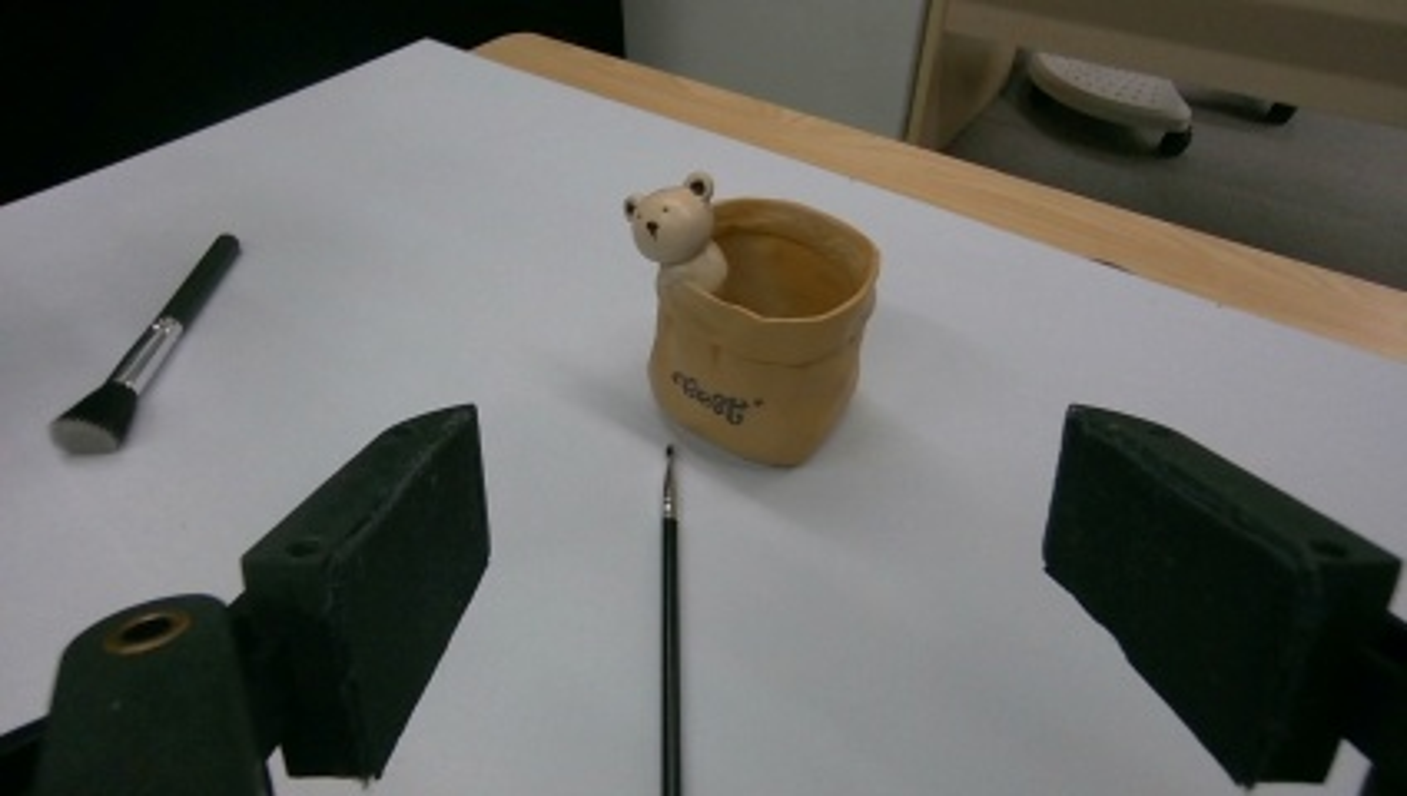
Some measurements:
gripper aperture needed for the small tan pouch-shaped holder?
Close to 7.3 centimetres.
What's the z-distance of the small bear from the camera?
Roughly 23.0 centimetres from the viewpoint.
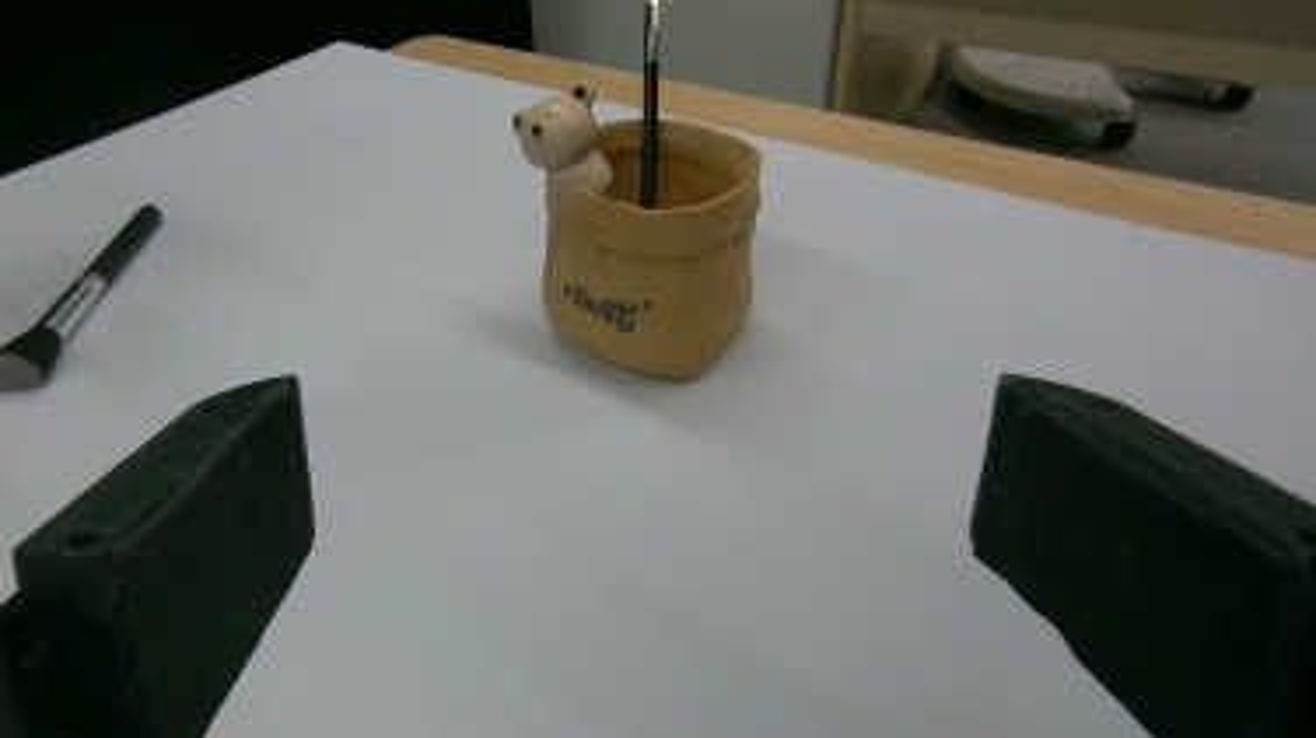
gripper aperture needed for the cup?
Close to 7.5 centimetres.
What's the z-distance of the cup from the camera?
Roughly 26.5 centimetres from the viewpoint.
